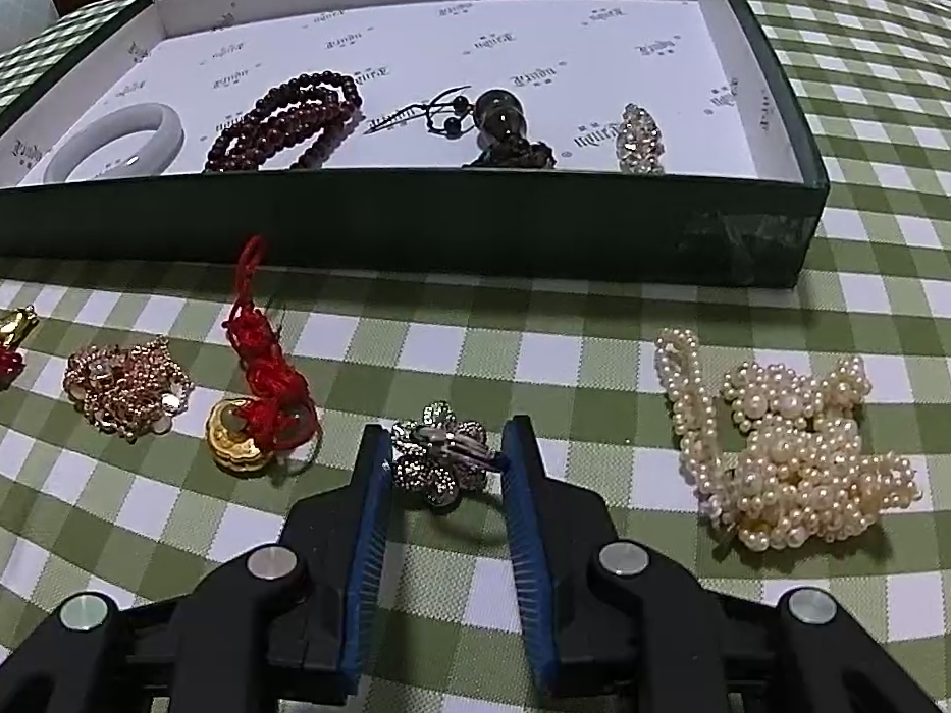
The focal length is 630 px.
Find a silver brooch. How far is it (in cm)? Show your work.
Location: (440, 456)
Edges: (419, 421), (463, 493)
Span in pixels = √((463 − 419)² + (493 − 421)²) = 84 px
Physical span ≈ 1.8 cm
Depth = focal length × physical span ÷ span in pixels = 630 × 1.8 ÷ 84 = 13.5 cm
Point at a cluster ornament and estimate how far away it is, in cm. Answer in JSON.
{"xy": [803, 480], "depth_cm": 10.1}
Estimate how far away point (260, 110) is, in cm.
22.8
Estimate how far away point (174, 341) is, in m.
0.169
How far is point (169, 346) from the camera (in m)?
0.168
